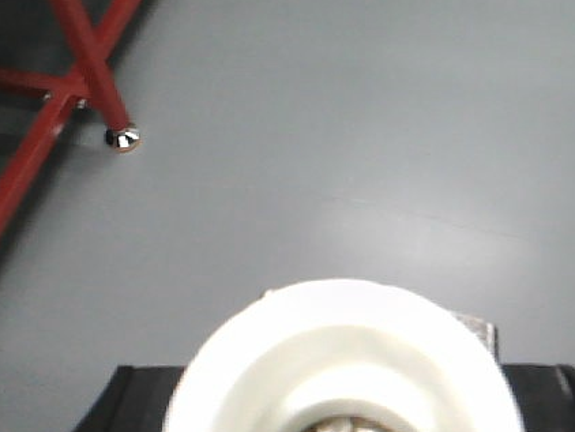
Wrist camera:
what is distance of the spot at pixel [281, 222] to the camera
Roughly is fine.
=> ~5 ft.
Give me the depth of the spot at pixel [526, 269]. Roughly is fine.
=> ~4 ft.
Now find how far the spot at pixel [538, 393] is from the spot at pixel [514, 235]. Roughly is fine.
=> ~4 ft.
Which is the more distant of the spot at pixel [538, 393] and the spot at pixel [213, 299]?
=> The spot at pixel [213, 299].
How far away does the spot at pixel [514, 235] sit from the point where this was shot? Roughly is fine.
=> ~4 ft.
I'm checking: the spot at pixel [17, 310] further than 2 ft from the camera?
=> Yes.
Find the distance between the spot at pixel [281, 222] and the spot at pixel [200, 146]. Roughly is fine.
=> ~1 ft.
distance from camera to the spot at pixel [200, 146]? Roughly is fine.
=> ~5 ft.
